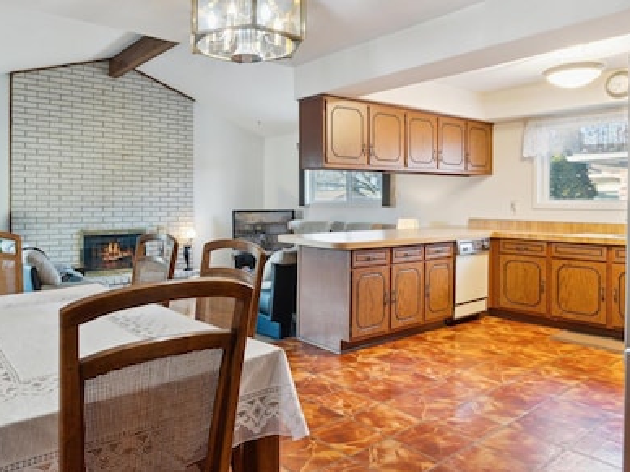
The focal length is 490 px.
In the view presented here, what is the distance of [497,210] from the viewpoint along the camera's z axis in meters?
5.47

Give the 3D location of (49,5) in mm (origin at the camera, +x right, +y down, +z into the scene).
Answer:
(-1513, -1312, 2611)

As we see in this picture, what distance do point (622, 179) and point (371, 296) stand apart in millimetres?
2600

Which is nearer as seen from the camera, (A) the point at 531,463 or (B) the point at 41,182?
(A) the point at 531,463

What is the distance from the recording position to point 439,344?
4155 millimetres

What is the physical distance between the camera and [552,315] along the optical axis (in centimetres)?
467

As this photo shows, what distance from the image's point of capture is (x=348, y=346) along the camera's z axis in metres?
3.90

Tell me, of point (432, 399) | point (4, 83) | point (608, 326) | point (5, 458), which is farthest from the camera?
point (4, 83)

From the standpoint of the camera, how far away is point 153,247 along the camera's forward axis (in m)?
7.06

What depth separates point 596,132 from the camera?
4.75 meters

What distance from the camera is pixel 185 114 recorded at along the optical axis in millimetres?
7658

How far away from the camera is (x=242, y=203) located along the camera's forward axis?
8430 mm

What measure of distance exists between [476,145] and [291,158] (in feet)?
11.8

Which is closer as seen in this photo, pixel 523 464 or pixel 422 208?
pixel 523 464

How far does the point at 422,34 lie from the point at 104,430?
9.28 feet

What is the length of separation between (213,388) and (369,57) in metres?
2.84

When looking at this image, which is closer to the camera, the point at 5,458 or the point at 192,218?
the point at 5,458

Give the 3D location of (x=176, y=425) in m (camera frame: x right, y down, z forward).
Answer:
(-0.28, 0.37, 0.99)

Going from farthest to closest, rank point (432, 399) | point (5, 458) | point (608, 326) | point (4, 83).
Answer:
point (4, 83), point (608, 326), point (432, 399), point (5, 458)

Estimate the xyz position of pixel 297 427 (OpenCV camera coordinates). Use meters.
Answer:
(-0.05, 0.53, 1.42)

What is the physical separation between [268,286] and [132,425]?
3.46 metres

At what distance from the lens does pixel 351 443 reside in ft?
8.11

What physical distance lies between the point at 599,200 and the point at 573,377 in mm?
2038
